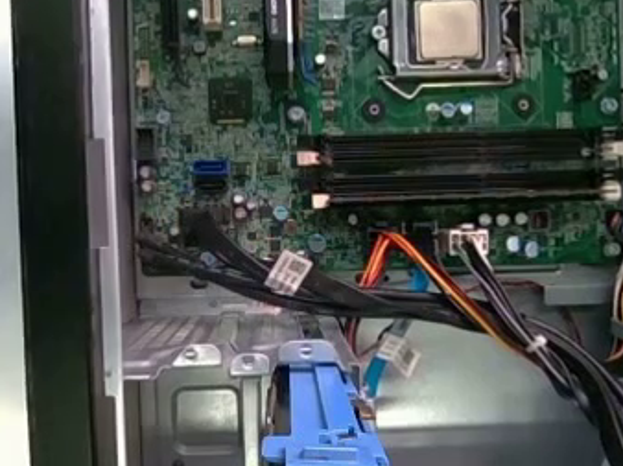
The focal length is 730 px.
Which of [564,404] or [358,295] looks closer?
[358,295]

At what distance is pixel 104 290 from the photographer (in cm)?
21.3

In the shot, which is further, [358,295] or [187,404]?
[187,404]

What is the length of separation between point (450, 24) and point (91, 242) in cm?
23.0

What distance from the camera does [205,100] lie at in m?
0.363

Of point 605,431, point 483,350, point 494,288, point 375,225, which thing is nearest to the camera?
point 605,431

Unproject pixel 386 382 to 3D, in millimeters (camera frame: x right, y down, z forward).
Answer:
(39, 79, 388)

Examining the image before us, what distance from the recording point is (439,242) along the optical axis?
0.357 m

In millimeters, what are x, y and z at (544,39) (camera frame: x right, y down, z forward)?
(117, -97, 372)

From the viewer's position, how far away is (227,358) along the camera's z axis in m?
0.227

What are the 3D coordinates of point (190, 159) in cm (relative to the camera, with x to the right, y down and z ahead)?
(-6.0, -3.7, 36.1)

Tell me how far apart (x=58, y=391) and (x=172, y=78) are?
199 millimetres

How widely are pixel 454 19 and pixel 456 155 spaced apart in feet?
0.222

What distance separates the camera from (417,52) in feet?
1.197

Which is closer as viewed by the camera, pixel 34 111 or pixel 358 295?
pixel 34 111

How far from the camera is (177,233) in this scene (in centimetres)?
35.6

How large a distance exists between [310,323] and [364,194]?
7.3 centimetres

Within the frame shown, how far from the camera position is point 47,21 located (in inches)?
8.01

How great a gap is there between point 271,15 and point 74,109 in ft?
0.384

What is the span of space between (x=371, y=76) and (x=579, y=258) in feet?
0.459

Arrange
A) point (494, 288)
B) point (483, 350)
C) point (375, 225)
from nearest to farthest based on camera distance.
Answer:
point (494, 288) → point (375, 225) → point (483, 350)

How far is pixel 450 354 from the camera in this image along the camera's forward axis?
39.0cm

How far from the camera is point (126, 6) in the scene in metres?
0.360
